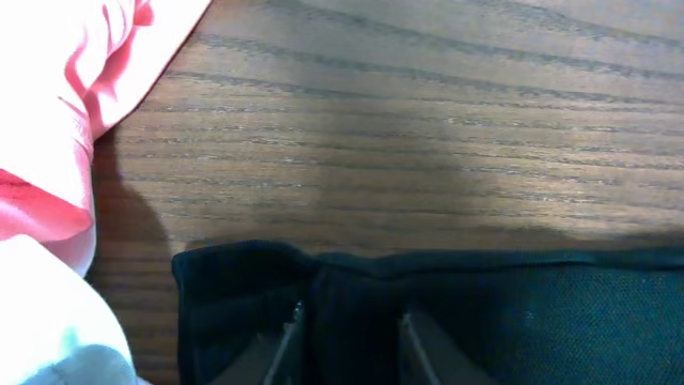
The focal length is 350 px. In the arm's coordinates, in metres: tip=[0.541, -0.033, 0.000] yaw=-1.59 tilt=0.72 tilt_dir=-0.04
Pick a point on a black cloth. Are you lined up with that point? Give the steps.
Black cloth: pixel (559, 317)
Where the gripper would land if lowered straight down: (341, 315)
Offset right in the picture ≈ 0.063 m
Offset up in the picture ≈ 0.000 m
Picture right, in the arm's axes = (cos(yaw), sin(yaw)) = (cos(-1.59), sin(-1.59)) = (-0.019, -1.000)
Picture up, in the arm's axes = (-sin(yaw), cos(yaw)) = (1.000, -0.019)
Move = offset right × picture right + offset up × picture up = 0.063 × (-0.019, -1.000) + 0.000 × (1.000, -0.019) = (-0.001, -0.063) m
New position = tip + move = (0.541, -0.033) + (-0.001, -0.063) = (0.540, -0.096) m
Length of the move = √((-0.001)² + (-0.063)²) = 0.063 m
Lined up (within 0.02 m)? 0.063 ≥ 0.02, so no
